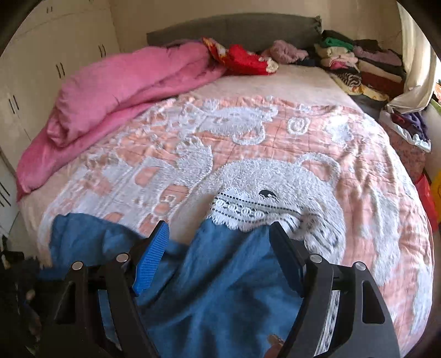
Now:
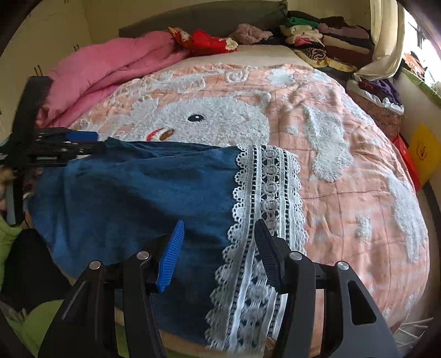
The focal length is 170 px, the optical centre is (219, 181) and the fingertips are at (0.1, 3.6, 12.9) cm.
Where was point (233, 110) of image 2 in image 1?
[307, 190]
